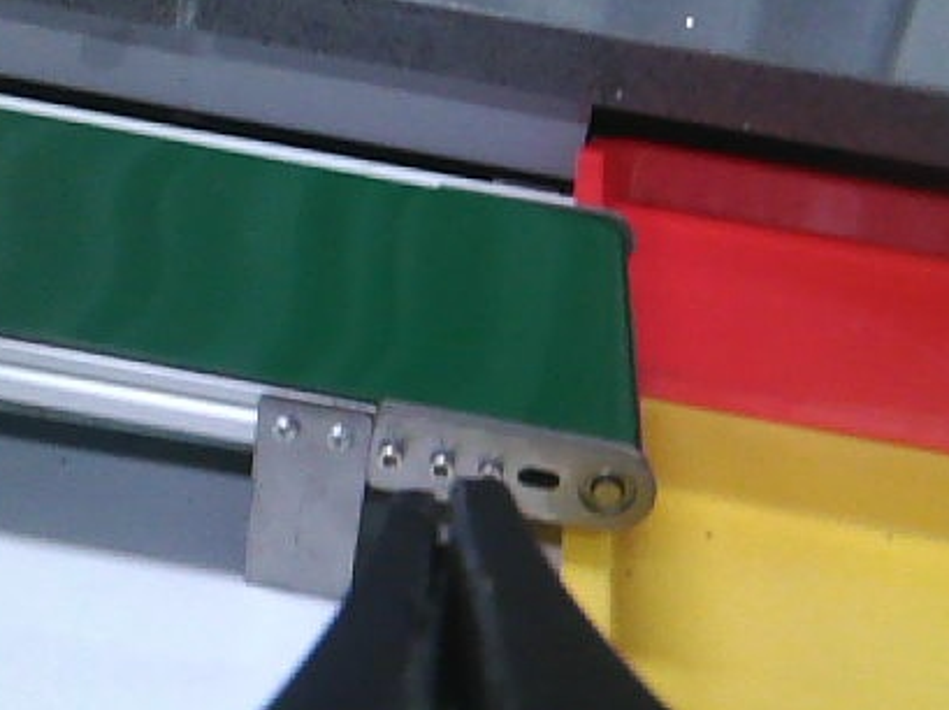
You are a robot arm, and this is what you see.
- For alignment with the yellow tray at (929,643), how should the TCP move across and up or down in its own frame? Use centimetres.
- Right 15.1 centimetres, down 17.1 centimetres
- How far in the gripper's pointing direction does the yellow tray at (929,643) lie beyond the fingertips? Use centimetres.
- About 20.4 centimetres
